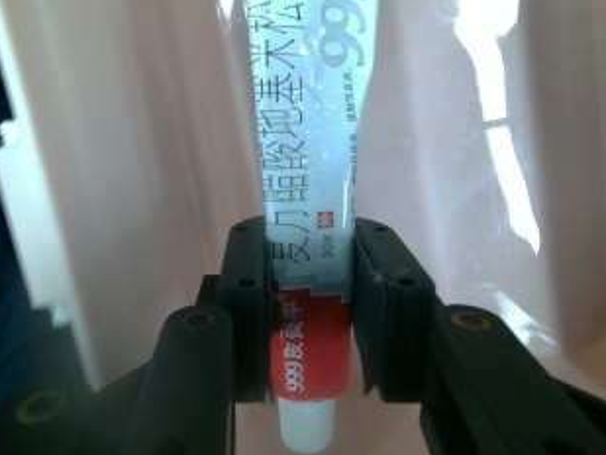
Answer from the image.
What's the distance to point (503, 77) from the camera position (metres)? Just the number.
0.176
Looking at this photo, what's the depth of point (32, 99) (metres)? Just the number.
0.078
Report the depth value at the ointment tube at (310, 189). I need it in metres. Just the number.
0.088
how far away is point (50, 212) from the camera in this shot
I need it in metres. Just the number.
0.080
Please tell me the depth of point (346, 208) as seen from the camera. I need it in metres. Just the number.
0.090
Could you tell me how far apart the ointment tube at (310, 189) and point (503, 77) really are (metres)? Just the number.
0.129
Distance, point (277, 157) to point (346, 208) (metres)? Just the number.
0.018
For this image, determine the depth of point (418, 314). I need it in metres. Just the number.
0.076
